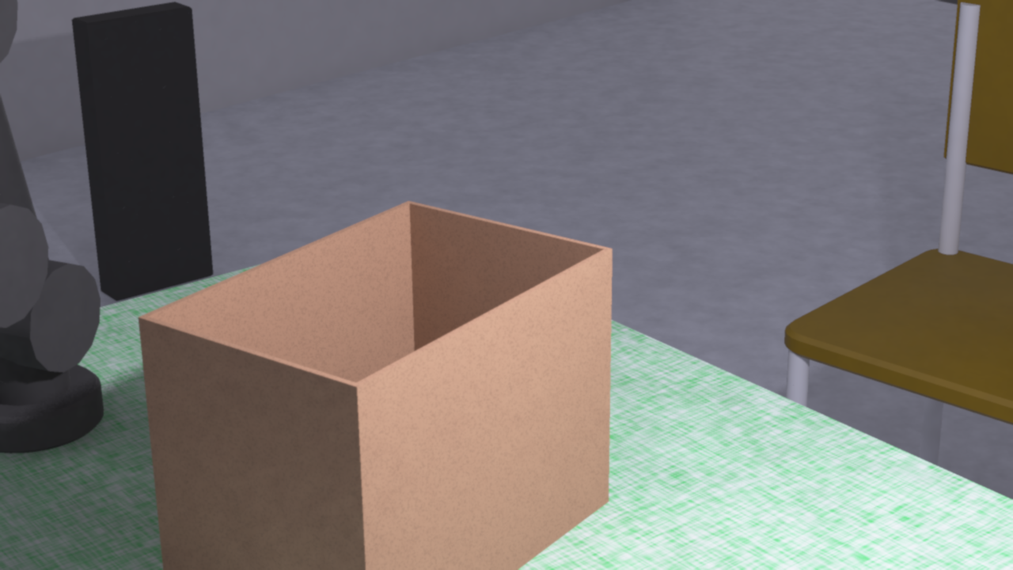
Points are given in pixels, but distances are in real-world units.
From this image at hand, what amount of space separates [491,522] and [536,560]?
76 millimetres

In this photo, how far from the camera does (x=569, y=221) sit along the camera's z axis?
3926 mm

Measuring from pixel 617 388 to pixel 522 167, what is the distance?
9.076ft

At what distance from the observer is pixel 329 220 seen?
3.948m

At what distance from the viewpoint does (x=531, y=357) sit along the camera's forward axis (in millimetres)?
1227

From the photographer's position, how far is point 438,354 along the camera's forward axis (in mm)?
1131

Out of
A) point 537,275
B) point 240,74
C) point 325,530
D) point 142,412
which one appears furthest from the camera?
point 240,74

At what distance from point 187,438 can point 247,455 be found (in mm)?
59

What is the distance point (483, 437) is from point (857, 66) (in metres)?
4.236

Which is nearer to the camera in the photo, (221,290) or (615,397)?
(221,290)

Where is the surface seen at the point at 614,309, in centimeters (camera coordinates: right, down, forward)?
(22.0, 4.9, 343.1)

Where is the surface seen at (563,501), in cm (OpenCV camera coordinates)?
(4.5, 16.8, 131.1)

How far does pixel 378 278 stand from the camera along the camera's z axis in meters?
1.381

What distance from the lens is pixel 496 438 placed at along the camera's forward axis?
3.976 ft

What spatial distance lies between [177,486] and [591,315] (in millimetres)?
333

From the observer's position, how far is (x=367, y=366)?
1.394 metres

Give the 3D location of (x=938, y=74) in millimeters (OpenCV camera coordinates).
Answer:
(1310, -638, 5114)

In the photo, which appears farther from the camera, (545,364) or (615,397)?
(615,397)

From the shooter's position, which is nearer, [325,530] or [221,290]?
[325,530]

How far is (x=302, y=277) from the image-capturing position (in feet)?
4.272

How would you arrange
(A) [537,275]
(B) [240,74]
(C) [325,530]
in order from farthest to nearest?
(B) [240,74] > (A) [537,275] > (C) [325,530]

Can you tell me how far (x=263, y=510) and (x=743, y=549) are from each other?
14.97 inches

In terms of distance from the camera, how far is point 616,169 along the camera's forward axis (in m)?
4.288
